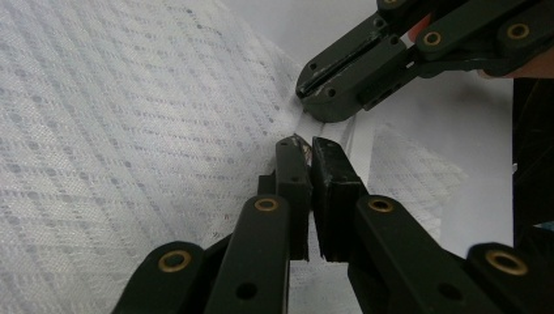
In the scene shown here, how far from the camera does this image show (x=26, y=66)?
3.45 inches

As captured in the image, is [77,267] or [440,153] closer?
[77,267]

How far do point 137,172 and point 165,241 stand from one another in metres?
0.024

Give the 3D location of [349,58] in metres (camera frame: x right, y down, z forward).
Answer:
(0.027, -0.037, 0.106)

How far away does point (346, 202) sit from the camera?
0.244 ft

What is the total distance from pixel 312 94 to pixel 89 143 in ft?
0.252

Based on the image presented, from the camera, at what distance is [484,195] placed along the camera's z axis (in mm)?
160

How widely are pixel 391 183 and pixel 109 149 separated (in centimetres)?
11.5

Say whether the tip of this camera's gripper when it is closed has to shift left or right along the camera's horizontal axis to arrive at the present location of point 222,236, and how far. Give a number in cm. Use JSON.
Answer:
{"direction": "left", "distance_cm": 2.8}

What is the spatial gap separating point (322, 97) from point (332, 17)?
0.075m

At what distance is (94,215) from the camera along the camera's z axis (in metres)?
0.082

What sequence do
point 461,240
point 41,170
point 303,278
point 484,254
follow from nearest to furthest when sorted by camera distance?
point 484,254 → point 41,170 → point 303,278 → point 461,240

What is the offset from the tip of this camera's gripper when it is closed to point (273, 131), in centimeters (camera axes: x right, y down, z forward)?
(-1.1, -1.2, 0.4)

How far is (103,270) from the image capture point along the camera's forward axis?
79 mm

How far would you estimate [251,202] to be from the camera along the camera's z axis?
0.070 meters

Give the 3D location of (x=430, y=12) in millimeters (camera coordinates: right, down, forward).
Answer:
(61, -57, 112)

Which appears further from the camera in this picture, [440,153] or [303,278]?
[440,153]

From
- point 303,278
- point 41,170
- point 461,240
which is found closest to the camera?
point 41,170

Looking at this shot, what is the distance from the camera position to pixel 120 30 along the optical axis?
104mm

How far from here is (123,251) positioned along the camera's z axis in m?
0.082

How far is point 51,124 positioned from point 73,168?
0.015 metres

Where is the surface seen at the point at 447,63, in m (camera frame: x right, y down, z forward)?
(0.058, -0.032, 0.097)

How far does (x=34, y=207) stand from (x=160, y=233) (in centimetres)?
3.4

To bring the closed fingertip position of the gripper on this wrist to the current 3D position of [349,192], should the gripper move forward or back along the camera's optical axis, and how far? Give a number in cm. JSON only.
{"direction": "back", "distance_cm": 3.8}

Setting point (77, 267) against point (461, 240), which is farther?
point (461, 240)

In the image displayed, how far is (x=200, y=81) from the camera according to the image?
0.361 ft

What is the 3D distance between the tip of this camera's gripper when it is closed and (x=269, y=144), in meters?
0.015
